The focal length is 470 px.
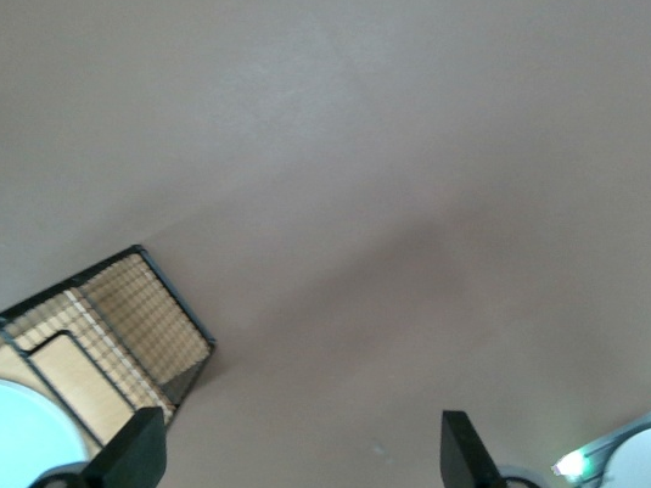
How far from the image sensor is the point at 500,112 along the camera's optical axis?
0.525 m

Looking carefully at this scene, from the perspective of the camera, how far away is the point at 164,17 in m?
0.510

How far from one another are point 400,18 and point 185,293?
401 millimetres

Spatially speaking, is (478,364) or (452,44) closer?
(452,44)

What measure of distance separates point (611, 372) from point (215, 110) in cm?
59.0

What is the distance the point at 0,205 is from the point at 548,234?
2.124ft

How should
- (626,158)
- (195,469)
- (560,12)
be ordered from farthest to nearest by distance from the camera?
1. (195,469)
2. (626,158)
3. (560,12)

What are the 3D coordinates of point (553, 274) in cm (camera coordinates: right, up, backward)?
(27.9, -3.7, -56.6)

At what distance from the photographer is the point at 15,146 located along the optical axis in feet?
1.780

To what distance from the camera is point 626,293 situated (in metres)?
0.570

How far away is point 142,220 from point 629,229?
1.905ft

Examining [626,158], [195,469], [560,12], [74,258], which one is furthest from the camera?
[195,469]

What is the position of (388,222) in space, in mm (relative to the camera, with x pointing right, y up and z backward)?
(75, 26, -555)

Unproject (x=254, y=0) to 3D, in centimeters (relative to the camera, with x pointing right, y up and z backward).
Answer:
(-7.5, 25.9, -50.5)

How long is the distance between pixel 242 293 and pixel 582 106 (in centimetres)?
45.0

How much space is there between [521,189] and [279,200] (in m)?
0.283

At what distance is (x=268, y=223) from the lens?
0.558 metres

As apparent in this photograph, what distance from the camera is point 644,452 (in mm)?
574

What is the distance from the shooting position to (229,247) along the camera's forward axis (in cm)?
56.5

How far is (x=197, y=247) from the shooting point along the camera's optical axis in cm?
56.6

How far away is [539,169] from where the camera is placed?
0.538m

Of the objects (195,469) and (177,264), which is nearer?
(177,264)
